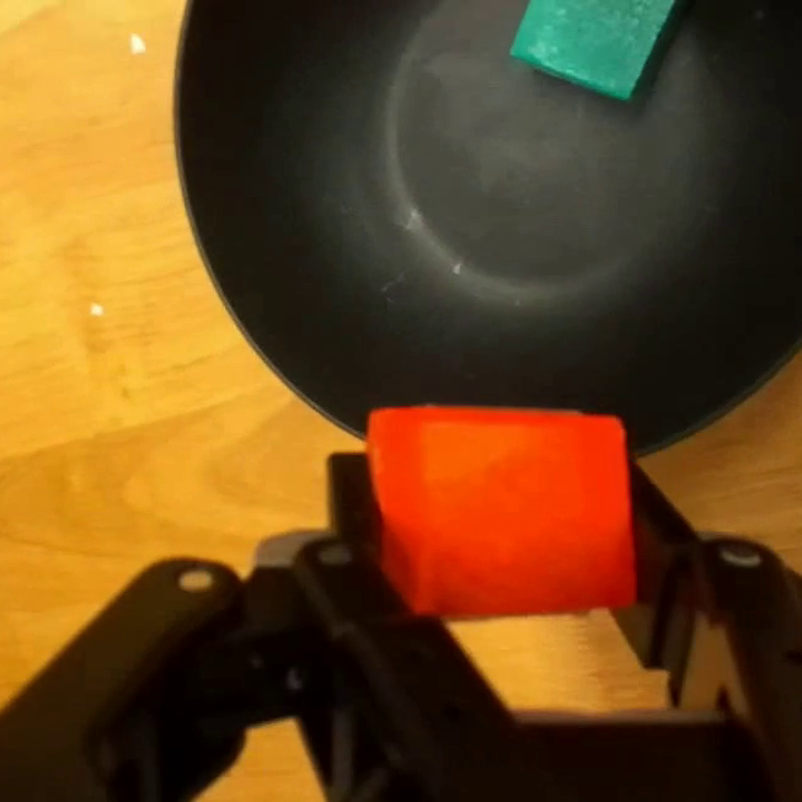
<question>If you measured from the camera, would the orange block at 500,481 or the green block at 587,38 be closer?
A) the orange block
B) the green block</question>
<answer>A) the orange block</answer>
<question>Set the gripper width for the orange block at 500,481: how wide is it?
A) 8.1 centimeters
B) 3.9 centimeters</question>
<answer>B) 3.9 centimeters</answer>
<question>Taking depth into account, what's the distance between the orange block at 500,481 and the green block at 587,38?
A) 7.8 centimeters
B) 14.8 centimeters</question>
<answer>B) 14.8 centimeters</answer>
